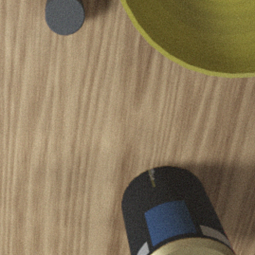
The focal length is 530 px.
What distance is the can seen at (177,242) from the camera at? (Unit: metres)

Around 0.362 metres

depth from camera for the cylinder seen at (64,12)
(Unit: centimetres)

Around 36.9 centimetres

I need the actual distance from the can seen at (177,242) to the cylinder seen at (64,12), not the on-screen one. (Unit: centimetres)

Around 17.5 centimetres

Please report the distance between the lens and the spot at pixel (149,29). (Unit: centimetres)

Around 36.4 centimetres

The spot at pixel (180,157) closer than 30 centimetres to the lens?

No

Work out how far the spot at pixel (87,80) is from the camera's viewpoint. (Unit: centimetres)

Around 41.9 centimetres

